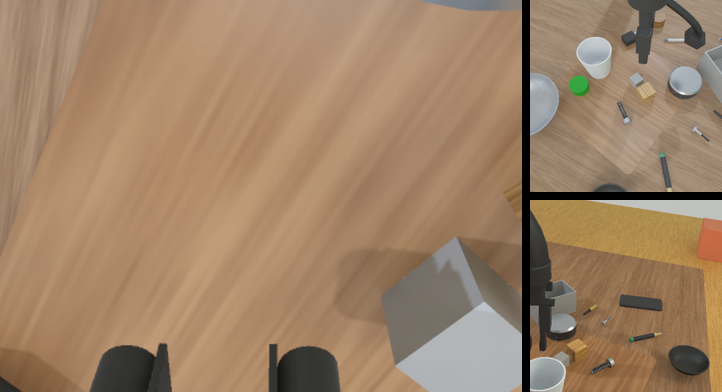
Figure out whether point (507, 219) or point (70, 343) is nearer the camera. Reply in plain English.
Point (70, 343) and point (507, 219) differ in depth, and the closer of them is point (507, 219).
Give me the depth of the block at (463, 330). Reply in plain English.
The block at (463, 330) sits 14.1 cm from the camera.
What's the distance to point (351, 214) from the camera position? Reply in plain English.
The photo places point (351, 214) at a depth of 15.8 cm.
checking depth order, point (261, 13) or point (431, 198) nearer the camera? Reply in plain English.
Point (261, 13) and point (431, 198) differ in depth, and the closer of them is point (261, 13).
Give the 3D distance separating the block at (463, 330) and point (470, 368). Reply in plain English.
The segment joining the block at (463, 330) and point (470, 368) has a length of 1.2 cm.
